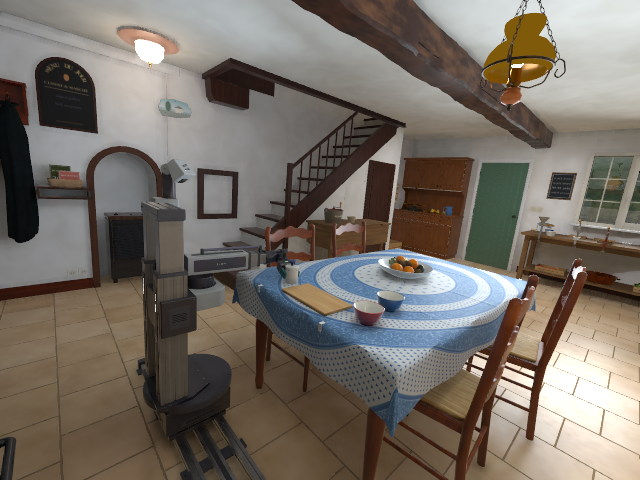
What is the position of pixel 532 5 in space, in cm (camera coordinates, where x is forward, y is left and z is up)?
(177.9, -130.4, 143.9)

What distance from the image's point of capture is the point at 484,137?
572.7 cm

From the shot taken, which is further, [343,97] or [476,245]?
[476,245]

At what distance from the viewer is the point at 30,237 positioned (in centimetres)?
266.3

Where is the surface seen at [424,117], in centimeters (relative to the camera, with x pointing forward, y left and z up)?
(464.6, -167.5, 196.3)

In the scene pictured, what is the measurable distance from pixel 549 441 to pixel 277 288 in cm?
176.8

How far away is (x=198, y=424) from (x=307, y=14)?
2687 mm

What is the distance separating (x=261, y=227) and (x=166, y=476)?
10.706ft

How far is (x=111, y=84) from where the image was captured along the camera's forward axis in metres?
2.965

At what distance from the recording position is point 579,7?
1761 millimetres

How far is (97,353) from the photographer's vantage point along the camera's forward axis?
2.079 meters

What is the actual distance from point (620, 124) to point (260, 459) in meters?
5.963

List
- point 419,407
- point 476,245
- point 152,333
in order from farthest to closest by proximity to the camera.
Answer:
point 476,245 > point 152,333 > point 419,407

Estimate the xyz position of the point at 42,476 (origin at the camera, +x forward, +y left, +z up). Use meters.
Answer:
(1.239, 1.187, -1.011)

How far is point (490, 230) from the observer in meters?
5.668

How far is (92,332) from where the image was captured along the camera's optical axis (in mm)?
2334

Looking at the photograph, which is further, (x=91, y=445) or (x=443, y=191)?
(x=443, y=191)

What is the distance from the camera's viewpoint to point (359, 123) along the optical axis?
5.505 meters

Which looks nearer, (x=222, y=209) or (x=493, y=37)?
(x=493, y=37)

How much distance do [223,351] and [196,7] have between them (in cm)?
255.2

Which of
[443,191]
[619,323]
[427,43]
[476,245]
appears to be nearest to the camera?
[427,43]

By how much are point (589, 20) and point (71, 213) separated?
179.40 inches

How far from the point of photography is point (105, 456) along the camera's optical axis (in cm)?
134.7
